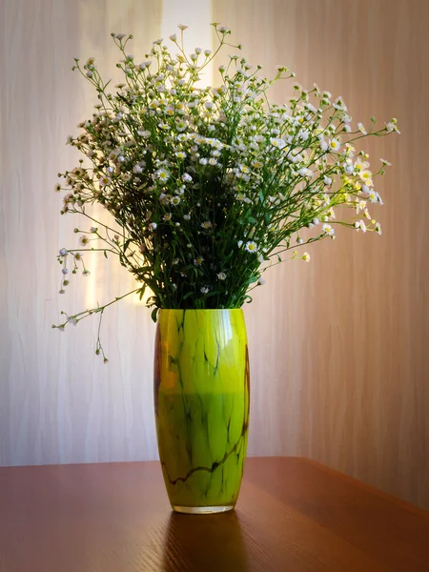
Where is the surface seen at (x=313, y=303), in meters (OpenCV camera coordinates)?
(0.31, 0.06, 2.49)

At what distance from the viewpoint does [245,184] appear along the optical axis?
111 centimetres

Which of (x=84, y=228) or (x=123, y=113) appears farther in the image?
(x=84, y=228)

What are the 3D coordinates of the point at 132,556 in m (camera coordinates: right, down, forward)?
(-0.10, 0.32, 0.94)

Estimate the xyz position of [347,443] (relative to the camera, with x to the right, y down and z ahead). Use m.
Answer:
(0.43, 0.51, 2.52)

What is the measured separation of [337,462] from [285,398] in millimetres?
269

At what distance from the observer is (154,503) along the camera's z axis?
1210 millimetres

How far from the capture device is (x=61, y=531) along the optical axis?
1053mm

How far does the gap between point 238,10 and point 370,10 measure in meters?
0.43

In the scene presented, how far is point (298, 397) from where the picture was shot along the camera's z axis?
8.20ft

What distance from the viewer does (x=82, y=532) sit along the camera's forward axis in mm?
1047

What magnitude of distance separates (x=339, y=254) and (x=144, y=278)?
1425mm

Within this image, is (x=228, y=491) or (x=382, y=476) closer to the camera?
(x=228, y=491)

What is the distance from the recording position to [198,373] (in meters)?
1.12

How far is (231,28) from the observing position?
2.44 metres

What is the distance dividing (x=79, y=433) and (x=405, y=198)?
1.25 metres

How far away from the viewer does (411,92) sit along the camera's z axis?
250cm

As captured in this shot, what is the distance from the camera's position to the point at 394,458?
2521mm

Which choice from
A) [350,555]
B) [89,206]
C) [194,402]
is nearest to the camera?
[350,555]

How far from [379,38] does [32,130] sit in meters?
1.13

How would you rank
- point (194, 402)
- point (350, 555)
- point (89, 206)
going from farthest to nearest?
1. point (89, 206)
2. point (194, 402)
3. point (350, 555)

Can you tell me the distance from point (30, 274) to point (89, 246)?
20 centimetres

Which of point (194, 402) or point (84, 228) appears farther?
point (84, 228)
